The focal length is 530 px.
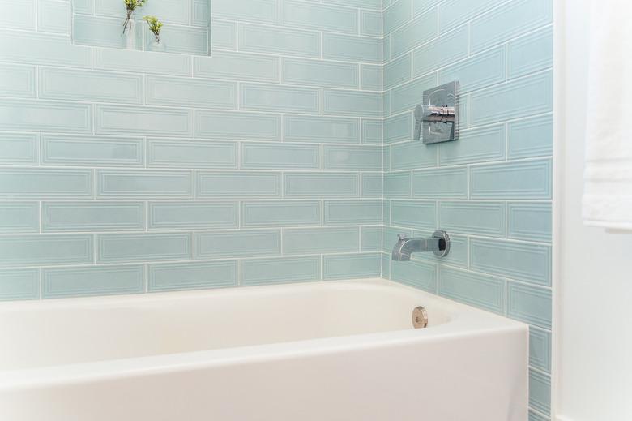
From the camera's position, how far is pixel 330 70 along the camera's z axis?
2.19 m

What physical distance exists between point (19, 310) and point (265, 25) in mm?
1369

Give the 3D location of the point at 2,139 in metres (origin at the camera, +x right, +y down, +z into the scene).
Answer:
(-1.07, -0.24, 1.79)

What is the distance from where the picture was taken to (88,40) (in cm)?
197

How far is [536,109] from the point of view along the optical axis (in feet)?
4.65

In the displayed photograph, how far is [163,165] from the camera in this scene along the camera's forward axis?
197 cm

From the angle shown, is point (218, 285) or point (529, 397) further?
point (218, 285)

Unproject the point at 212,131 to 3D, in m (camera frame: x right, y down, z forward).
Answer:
(-0.40, -0.31, 2.03)

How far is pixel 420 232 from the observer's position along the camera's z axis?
2.01m

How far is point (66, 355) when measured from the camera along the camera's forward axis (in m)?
1.79

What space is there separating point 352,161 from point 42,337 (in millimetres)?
1330

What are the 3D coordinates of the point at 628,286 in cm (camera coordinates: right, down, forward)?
(69, 17, 117)

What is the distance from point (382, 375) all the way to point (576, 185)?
0.66m

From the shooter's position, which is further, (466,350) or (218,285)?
(218,285)

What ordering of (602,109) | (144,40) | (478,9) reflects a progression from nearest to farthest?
(602,109), (478,9), (144,40)

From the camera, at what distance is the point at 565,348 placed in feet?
4.41

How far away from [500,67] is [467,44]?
207 millimetres

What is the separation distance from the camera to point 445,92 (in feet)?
5.97

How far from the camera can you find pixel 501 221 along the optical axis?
1.57m

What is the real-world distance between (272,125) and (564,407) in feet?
4.58

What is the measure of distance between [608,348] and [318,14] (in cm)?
162

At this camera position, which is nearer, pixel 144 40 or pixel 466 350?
pixel 466 350

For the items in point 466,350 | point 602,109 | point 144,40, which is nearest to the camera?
point 602,109
